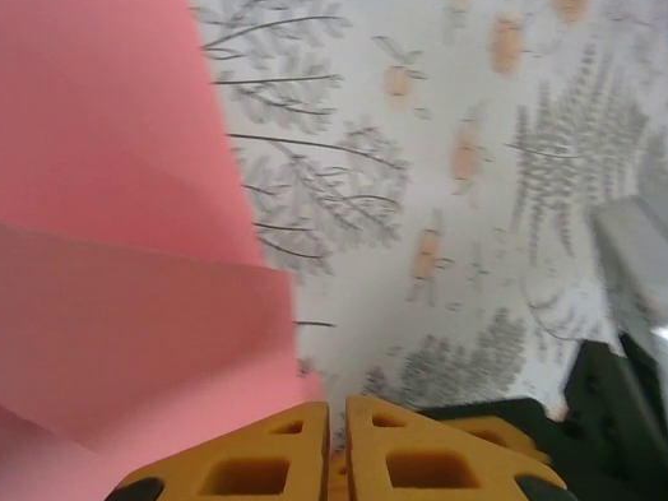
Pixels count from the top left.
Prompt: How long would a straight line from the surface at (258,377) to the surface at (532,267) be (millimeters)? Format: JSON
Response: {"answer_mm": 145}

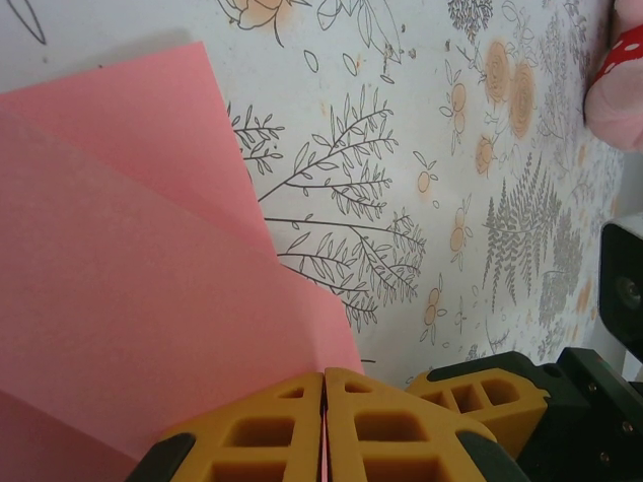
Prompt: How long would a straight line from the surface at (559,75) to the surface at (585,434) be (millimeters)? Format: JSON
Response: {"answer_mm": 229}

